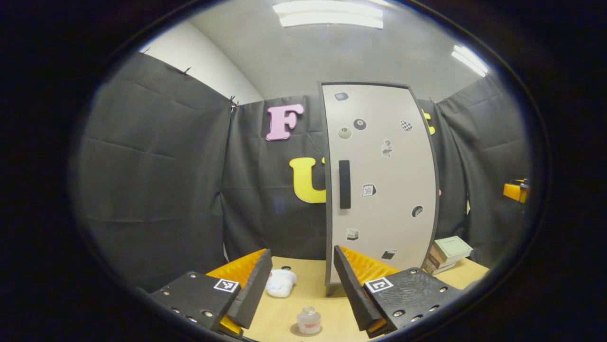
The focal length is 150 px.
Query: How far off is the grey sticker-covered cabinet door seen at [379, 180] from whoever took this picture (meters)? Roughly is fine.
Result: 0.43 m
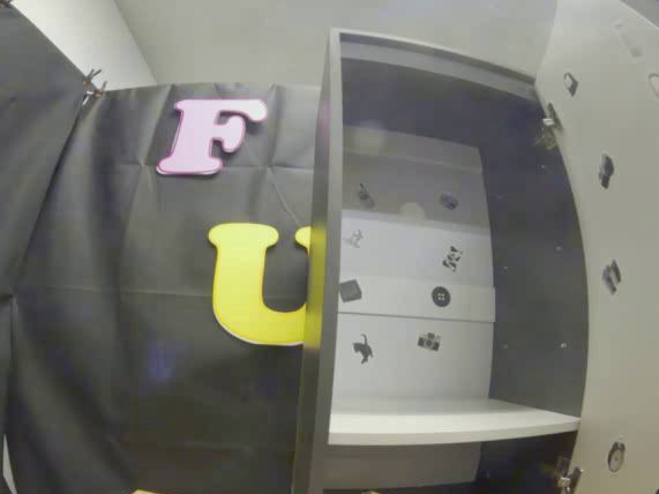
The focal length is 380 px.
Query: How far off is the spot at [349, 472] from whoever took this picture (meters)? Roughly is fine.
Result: 0.53 m
